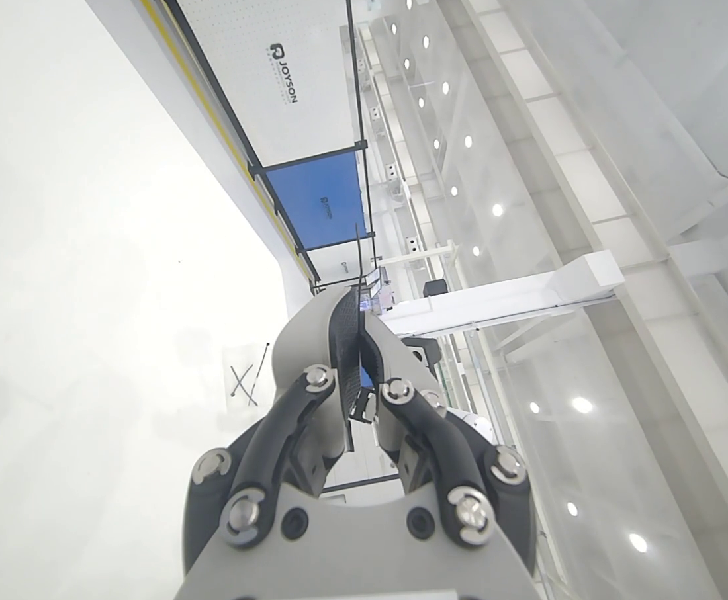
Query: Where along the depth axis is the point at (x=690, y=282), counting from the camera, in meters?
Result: 3.073m
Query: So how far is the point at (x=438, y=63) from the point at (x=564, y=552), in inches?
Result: 341.7in
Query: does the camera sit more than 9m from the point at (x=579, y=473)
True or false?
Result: false
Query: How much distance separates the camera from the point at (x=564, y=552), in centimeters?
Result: 433.1cm
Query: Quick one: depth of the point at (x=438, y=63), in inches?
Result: 231.9in
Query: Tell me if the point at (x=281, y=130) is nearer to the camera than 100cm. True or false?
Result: false
